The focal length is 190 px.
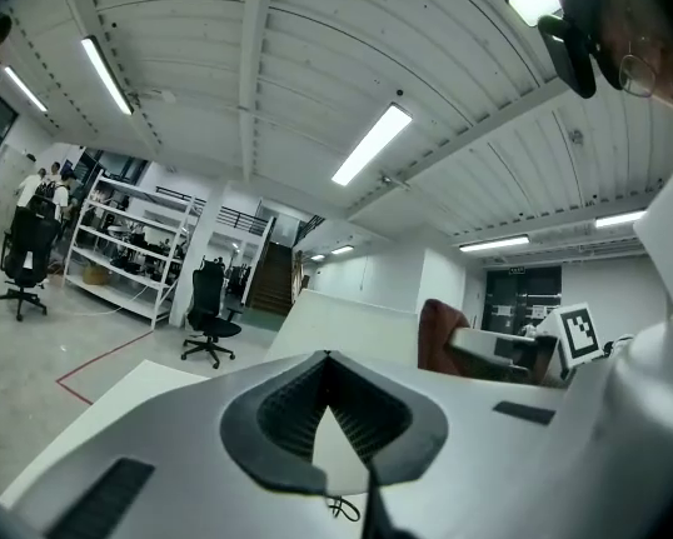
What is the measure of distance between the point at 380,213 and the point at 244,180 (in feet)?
8.28

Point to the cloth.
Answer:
[442, 335]

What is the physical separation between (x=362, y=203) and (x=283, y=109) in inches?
74.97

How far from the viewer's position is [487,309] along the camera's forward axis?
3902 mm

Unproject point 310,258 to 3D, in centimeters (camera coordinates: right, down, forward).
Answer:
(-76.2, -33.6, 555.9)

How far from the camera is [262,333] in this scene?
3.34m

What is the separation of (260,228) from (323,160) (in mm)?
3773

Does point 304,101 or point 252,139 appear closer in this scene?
point 304,101

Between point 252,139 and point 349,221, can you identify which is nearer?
point 252,139

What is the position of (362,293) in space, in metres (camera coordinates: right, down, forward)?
(0.623, 0.577, 4.544)

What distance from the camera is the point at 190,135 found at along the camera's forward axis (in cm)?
204.2

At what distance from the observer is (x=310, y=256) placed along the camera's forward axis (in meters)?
5.54

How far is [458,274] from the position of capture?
3.53 meters

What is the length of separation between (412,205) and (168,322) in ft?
14.18

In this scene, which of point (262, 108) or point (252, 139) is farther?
point (252, 139)

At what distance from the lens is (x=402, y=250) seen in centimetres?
370.9

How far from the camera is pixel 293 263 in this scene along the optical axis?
526.3cm

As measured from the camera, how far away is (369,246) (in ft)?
15.63
